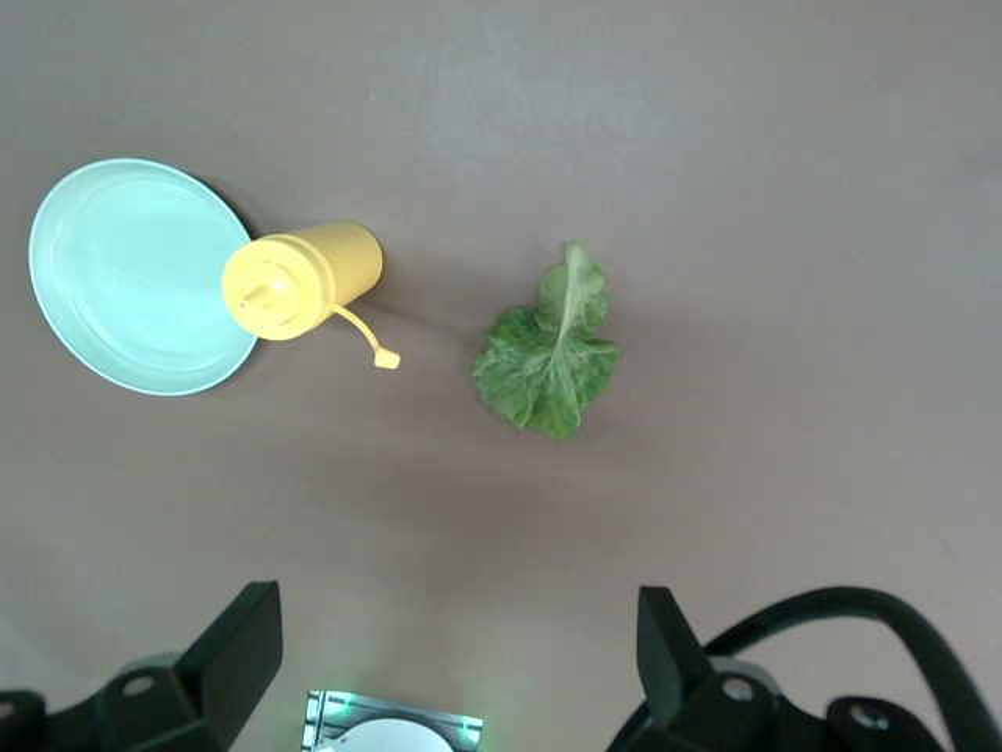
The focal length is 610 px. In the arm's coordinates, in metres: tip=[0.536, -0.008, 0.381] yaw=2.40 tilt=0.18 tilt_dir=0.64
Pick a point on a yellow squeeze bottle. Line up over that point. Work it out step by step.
Yellow squeeze bottle: at (296, 281)
Going straight down, the gripper lands at: (501, 322)
Gap right in the picture ≈ -0.116 m
Gap up in the picture ≈ 0.058 m
Picture right, in the arm's axes = (cos(yaw), sin(yaw)) = (cos(2.40), sin(2.40)) = (-0.737, 0.675)
Picture up, in the arm's axes = (-sin(yaw), cos(yaw)) = (-0.675, -0.737)
Move = gap right · picture right + gap up · picture up = -0.116 · (-0.737, 0.675) + 0.058 · (-0.675, -0.737) = (0.046, -0.121) m
Goal = tip + move = (0.536, -0.008) + (0.046, -0.121) = (0.582, -0.129) m
Length of the move = √(0.046² + (-0.121)²) = 0.129 m
Lined up before moving (within 0.02 m)? 0.129 ≥ 0.02, so no
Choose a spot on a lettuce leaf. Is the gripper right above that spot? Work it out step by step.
Lettuce leaf: at (548, 353)
Going straight down, the gripper lands at: (501, 322)
Gap right in the picture ≈ 0.041 m
Gap up in the picture ≈ -0.024 m
Picture right, in the arm's axes = (cos(yaw), sin(yaw)) = (cos(2.40), sin(2.40)) = (-0.737, 0.675)
Picture up, in the arm's axes = (-sin(yaw), cos(yaw)) = (-0.675, -0.737)
Move = gap right · picture right + gap up · picture up = 0.041 · (-0.737, 0.675) + (-0.024) · (-0.675, -0.737) = (-0.014, 0.045) m
Goal = tip + move = (0.536, -0.008) + (-0.014, 0.045) = (0.522, 0.037) m
Length of the move = √((-0.014)² + 0.045²) = 0.047 m
Lined up (within 0.02 m)? 0.047 ≥ 0.02, so no
